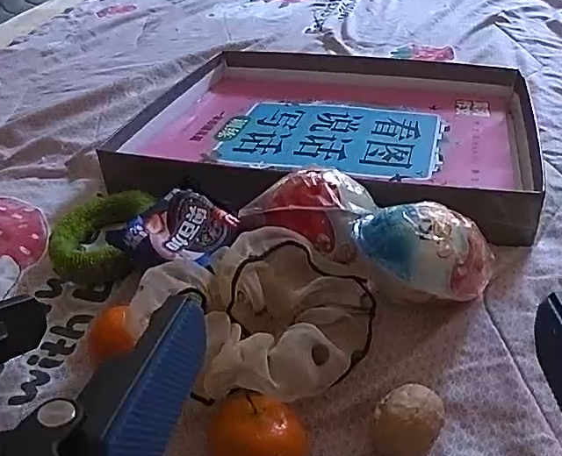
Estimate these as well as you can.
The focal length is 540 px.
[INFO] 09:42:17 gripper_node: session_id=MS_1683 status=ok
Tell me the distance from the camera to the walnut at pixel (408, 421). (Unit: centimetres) 20
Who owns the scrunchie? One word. Unknown
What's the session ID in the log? The session ID is MS_1683.
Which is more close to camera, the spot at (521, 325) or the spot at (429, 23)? spot at (521, 325)
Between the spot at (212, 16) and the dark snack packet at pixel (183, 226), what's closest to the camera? dark snack packet at pixel (183, 226)
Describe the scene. Several small items lie on a printed bedsheet in front of a shallow dark box with a pink and blue book or sheet inside. They include a cream scrunchie, a fuzzy green ring, orange fruit, a walnut and some wrapped items. Parts of a gripper show at the edges.
